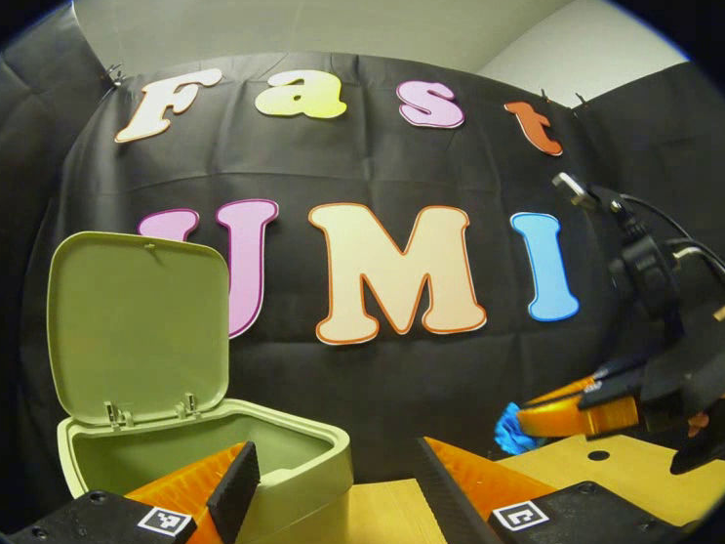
Between the surface at (202, 279) and the surface at (162, 120), the more distant from the lens is the surface at (162, 120).
As for the surface at (235, 269) and the surface at (516, 263), the farther away is the surface at (516, 263).
The range from the camera to the surface at (500, 337) is 59.0 cm.
The estimated depth of the surface at (549, 226) from the camera is 69.2 cm.
The camera's distance to the surface at (488, 313) comes out to 60.1 cm.
